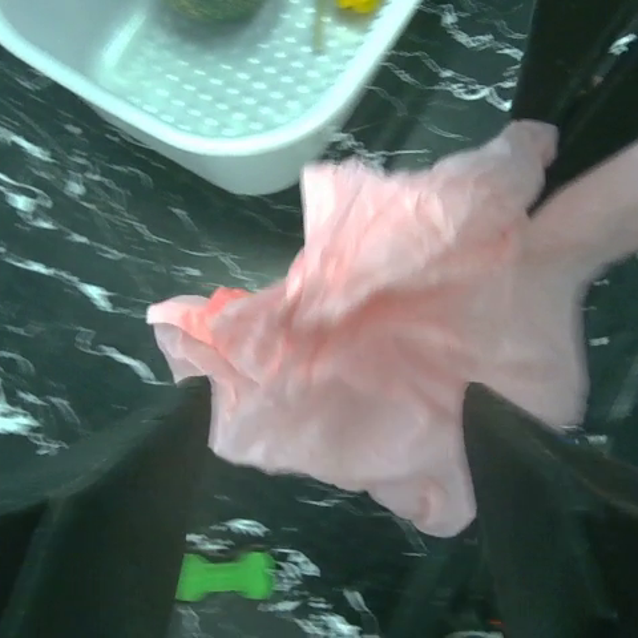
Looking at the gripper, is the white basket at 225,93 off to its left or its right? left
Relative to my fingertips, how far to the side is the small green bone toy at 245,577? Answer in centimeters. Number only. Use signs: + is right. -7.2
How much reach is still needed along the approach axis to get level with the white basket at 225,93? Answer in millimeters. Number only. 413
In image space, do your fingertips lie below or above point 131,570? above
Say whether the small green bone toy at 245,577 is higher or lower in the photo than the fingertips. lower
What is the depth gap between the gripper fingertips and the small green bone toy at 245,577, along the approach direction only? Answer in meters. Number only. 0.050
